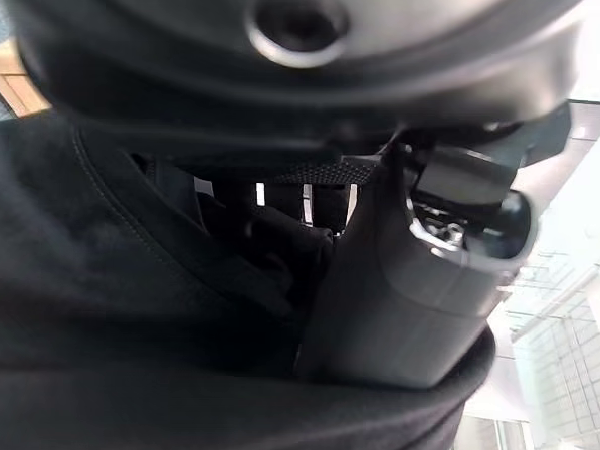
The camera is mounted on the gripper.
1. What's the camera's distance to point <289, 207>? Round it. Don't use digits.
Twelve centimetres.
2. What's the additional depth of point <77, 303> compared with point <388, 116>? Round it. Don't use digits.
Four centimetres.
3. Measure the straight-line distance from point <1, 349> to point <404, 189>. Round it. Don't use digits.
Twelve centimetres.
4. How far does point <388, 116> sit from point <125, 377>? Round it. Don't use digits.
Nine centimetres.
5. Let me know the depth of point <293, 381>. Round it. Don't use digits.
Eight centimetres.
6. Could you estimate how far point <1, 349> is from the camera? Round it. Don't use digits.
Nine centimetres.
